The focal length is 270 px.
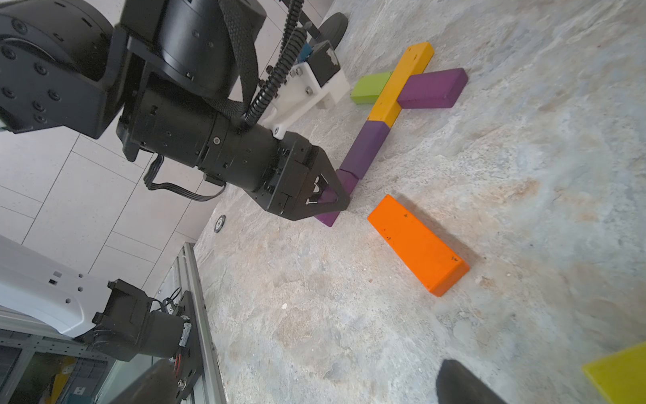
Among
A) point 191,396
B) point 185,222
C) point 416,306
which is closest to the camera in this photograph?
point 416,306

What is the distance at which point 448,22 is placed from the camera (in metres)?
0.32

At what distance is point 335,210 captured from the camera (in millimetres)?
290

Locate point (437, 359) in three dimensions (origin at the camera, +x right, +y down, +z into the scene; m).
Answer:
(0.074, 0.096, 0.176)

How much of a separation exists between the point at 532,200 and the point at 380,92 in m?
0.20

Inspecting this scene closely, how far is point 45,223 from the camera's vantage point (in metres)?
0.57

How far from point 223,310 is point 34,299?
0.22 meters

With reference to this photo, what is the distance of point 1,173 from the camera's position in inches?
20.34

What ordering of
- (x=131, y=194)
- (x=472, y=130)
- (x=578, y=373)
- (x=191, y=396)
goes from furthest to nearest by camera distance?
(x=131, y=194) > (x=191, y=396) > (x=472, y=130) > (x=578, y=373)

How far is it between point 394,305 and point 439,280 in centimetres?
4.7

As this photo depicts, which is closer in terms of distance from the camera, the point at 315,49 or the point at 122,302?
the point at 315,49

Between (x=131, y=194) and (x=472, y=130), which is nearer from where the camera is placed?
(x=472, y=130)

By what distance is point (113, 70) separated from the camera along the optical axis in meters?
0.17

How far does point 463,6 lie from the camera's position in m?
0.32

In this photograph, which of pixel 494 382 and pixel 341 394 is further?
pixel 341 394

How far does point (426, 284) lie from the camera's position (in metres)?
0.19

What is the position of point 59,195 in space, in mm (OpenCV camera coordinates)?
(-595, -15, 568)

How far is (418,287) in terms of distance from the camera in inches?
8.16

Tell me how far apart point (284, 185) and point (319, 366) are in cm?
15.5

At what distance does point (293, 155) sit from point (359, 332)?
0.15m

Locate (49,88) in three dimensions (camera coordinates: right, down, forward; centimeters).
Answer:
(-17.0, -6.6, 15.9)

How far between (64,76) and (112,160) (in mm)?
551

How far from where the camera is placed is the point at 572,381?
13.3 centimetres
